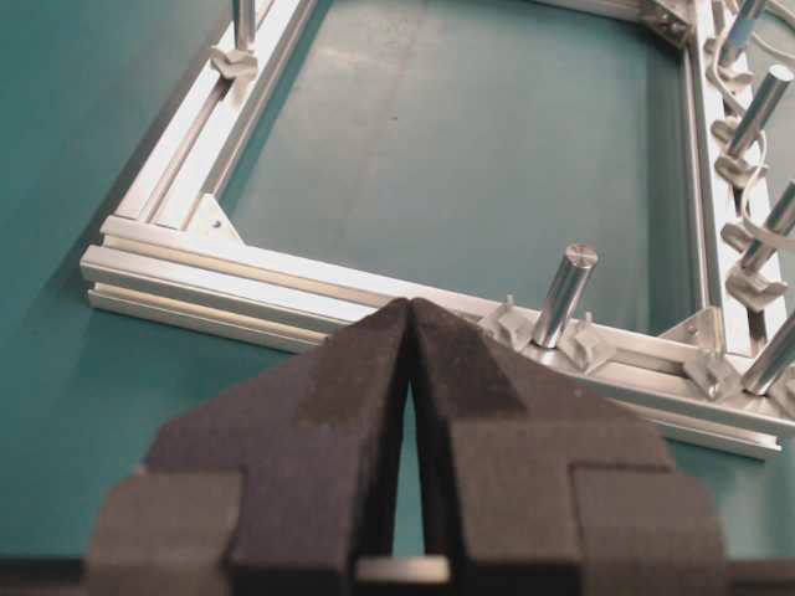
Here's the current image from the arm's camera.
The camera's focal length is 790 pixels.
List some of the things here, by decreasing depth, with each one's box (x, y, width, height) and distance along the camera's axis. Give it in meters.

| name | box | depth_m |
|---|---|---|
| metal rod | [718, 0, 48, 67] | 0.463 |
| metal clip | [210, 46, 48, 33] | 0.420 |
| metal rod | [727, 65, 67, 93] | 0.387 |
| metal clip | [720, 220, 34, 32] | 0.382 |
| metal clip | [725, 263, 63, 50] | 0.358 |
| white cable | [709, 0, 86, 252] | 0.350 |
| metal rod | [740, 180, 55, 92] | 0.343 |
| aluminum frame | [81, 0, 714, 458] | 0.341 |
| metal clip | [478, 294, 56, 57] | 0.331 |
| metal clip | [558, 312, 58, 62] | 0.329 |
| metal clip | [768, 366, 27, 54] | 0.326 |
| metal clip | [683, 349, 59, 52] | 0.325 |
| metal rod | [742, 314, 53, 81] | 0.309 |
| metal rod | [533, 243, 64, 106] | 0.291 |

